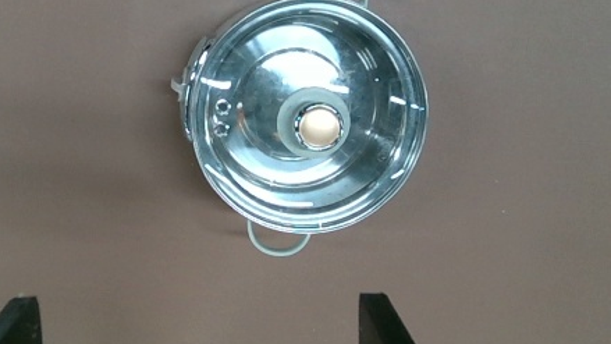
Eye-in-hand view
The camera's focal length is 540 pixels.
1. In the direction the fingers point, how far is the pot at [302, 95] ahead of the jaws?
13.8 inches
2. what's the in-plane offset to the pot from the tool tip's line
right: 3.0 inches, then up: 1.2 inches
